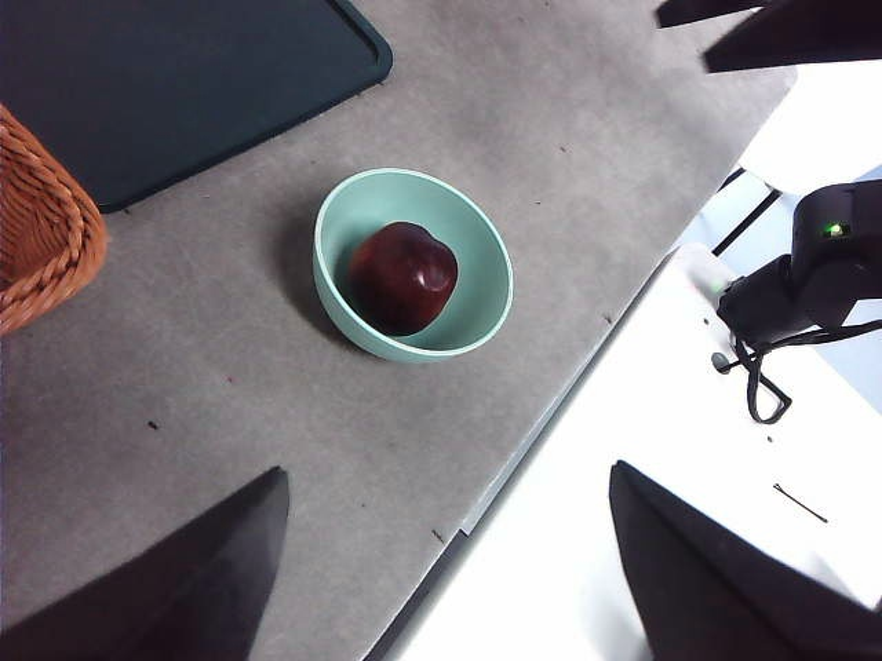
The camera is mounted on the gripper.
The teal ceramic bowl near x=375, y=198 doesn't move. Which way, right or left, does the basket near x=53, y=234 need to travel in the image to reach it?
right
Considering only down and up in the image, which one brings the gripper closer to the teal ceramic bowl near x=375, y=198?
up
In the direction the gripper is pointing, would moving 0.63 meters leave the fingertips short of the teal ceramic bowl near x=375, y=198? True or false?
false
